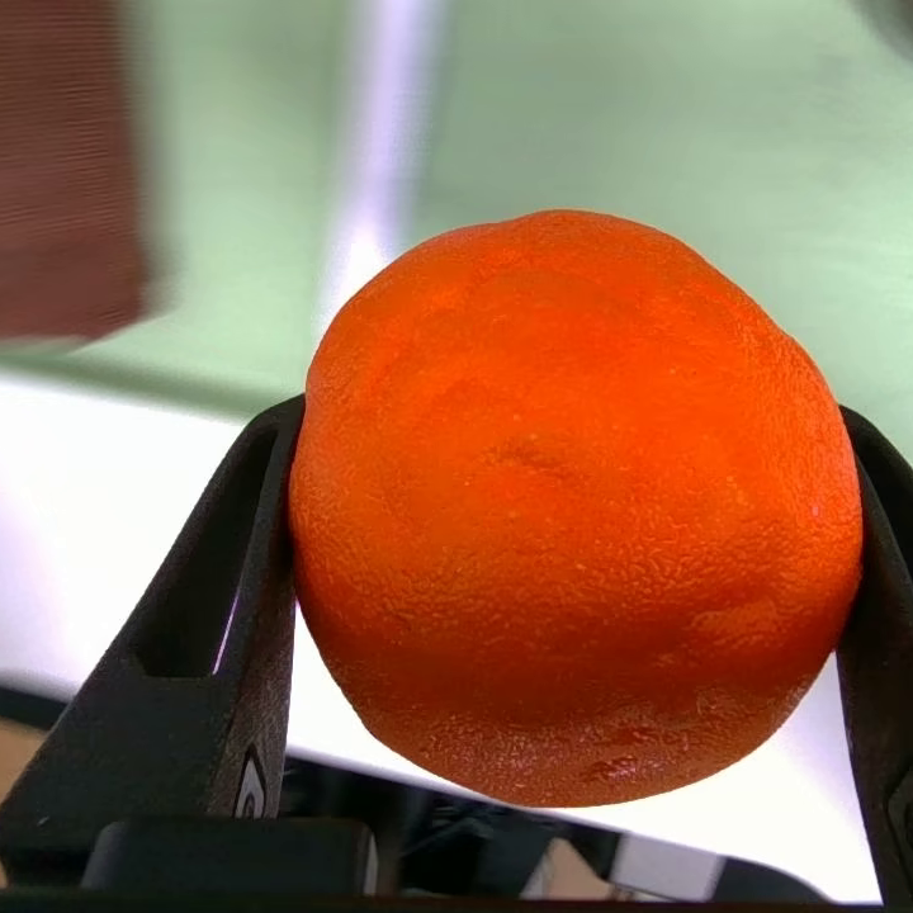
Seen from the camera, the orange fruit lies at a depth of 8.2 centimeters.
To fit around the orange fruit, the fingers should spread 6.3 centimeters.
